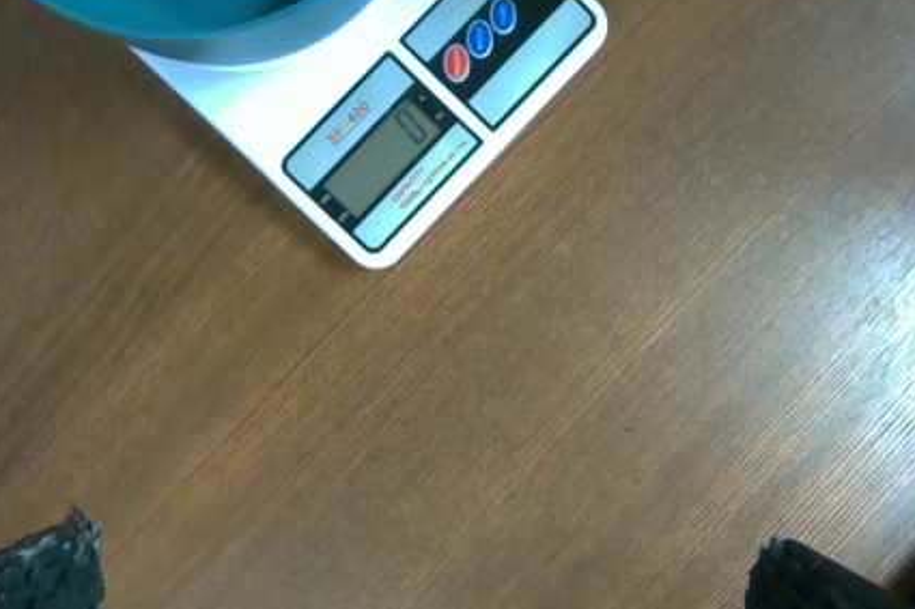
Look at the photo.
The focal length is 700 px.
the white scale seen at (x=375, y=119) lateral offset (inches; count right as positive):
-1.0
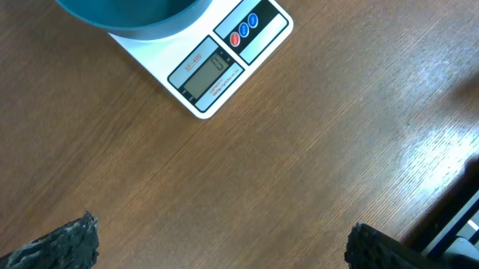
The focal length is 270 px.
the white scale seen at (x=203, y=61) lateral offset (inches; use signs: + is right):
-1.0
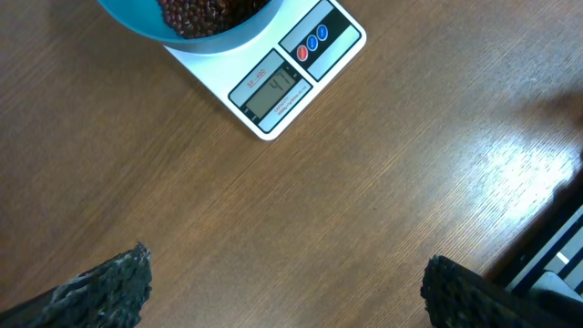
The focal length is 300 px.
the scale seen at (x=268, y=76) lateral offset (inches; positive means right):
-0.9
